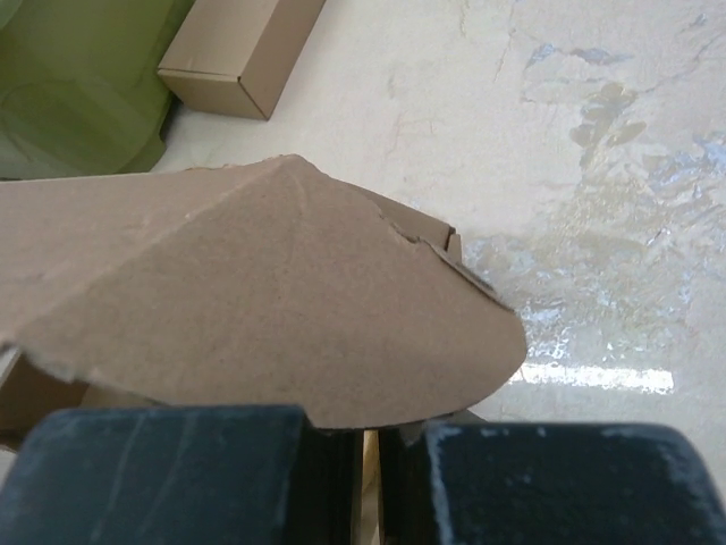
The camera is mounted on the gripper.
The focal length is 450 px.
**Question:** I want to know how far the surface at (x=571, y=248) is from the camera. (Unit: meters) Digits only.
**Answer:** 0.291

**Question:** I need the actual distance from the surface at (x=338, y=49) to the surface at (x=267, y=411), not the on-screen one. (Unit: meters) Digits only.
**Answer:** 0.436

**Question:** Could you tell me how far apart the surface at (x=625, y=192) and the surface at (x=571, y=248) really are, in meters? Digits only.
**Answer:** 0.053

